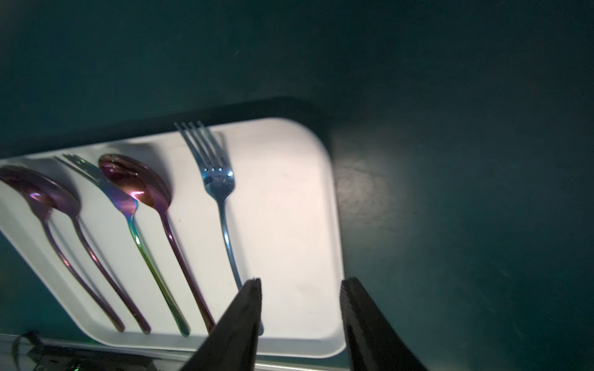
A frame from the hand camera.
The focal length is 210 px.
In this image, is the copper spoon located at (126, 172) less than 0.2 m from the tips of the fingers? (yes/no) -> yes
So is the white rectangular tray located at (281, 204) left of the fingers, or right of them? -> left
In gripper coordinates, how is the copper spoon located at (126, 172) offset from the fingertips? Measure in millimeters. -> 118 mm to the left, 31 mm up, 63 mm forward
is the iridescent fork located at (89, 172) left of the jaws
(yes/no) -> yes
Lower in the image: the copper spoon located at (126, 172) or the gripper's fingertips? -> the gripper's fingertips
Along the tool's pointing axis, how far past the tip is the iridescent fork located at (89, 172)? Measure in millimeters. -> approximately 82 mm
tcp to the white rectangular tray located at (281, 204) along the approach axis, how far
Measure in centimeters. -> approximately 6.9 cm
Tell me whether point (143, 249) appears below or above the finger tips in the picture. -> above
